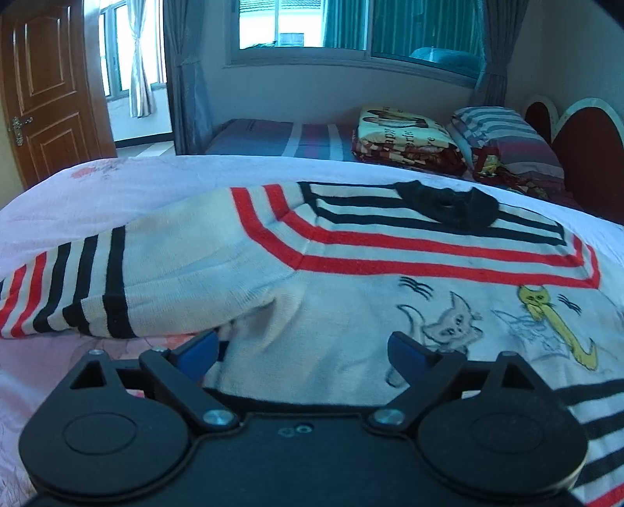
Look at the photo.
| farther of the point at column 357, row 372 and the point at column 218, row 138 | The point at column 218, row 138 |
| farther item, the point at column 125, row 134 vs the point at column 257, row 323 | The point at column 125, row 134 |
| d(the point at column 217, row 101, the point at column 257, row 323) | 5.7 feet |
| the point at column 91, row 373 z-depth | 0.2 feet |
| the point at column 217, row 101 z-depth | 5.0 feet |
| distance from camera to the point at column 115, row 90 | 8.2 feet |
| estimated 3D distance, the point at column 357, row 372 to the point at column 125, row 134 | 12.4 feet |
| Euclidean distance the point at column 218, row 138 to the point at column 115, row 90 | 8.8 feet |
